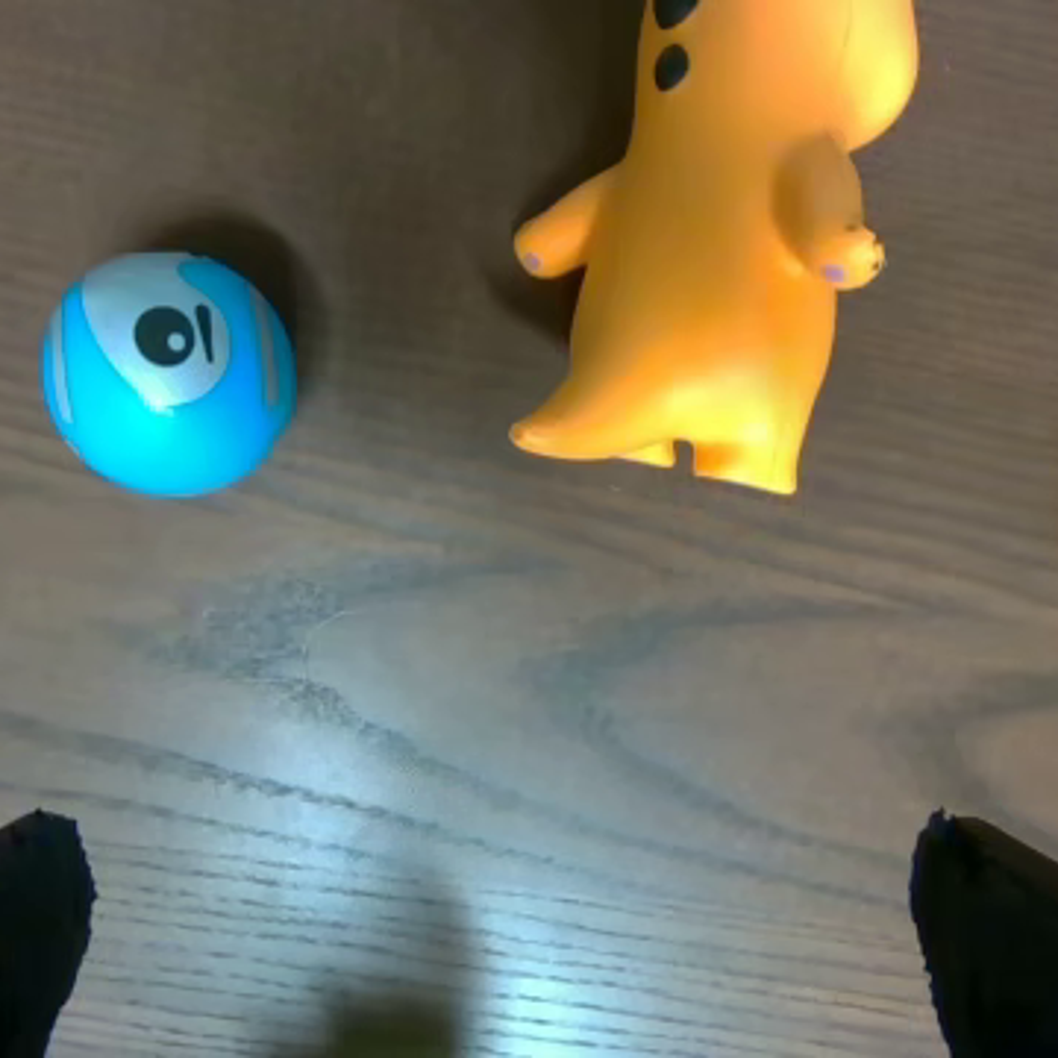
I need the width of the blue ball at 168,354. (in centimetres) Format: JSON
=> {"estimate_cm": 5.6}
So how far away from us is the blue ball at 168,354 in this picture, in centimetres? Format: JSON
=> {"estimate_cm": 20.7}
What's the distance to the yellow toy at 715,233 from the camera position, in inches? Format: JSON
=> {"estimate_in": 8.2}
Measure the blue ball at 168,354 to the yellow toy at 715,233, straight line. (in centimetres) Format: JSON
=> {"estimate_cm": 12.2}
